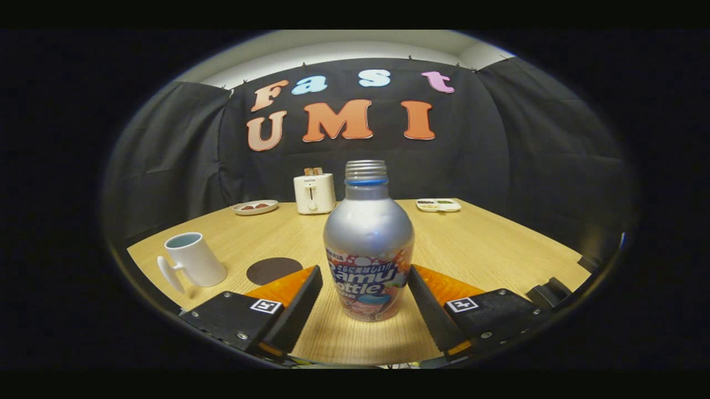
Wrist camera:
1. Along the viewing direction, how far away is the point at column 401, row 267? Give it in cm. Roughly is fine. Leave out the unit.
12
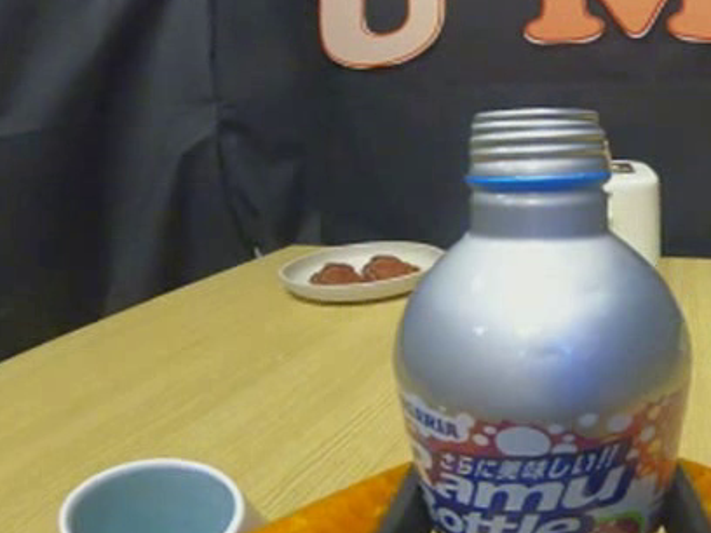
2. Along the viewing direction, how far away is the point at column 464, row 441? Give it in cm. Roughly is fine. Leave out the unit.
11
